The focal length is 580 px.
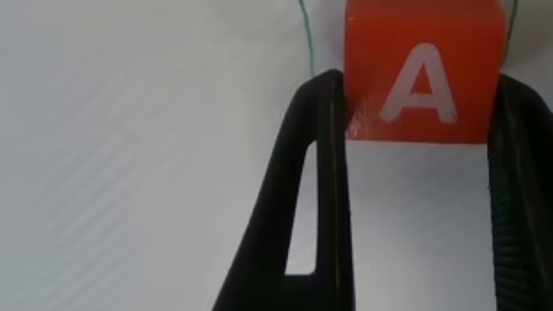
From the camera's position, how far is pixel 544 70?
0.396 feet

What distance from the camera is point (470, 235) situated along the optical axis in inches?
6.10

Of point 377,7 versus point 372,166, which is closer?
point 377,7

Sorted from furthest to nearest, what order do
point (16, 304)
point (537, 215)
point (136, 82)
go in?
1. point (16, 304)
2. point (136, 82)
3. point (537, 215)

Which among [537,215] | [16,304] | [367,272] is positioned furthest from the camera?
[16,304]

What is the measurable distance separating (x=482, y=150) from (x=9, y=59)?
115 millimetres

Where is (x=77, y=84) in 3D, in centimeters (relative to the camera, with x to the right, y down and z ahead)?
(-4.7, -1.7, 14.6)

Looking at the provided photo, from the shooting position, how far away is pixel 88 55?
140mm

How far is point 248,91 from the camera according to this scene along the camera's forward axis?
138 mm

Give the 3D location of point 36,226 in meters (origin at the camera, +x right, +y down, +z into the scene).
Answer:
(-0.068, 0.020, 0.180)

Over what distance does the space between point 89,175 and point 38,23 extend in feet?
0.14

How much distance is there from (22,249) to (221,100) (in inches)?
3.45

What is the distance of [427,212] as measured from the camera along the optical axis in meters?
0.15

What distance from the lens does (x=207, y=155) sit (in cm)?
15.3

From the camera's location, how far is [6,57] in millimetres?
144

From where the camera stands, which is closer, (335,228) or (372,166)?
(335,228)

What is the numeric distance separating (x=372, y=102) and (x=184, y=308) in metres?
0.11

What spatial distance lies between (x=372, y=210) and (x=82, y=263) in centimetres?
9.1

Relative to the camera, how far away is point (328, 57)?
0.13 m

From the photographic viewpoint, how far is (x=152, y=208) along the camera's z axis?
0.17 meters

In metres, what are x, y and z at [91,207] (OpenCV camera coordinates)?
(-0.051, 0.014, 0.171)

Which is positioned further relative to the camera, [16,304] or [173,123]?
[16,304]

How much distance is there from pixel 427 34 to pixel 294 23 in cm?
3.3
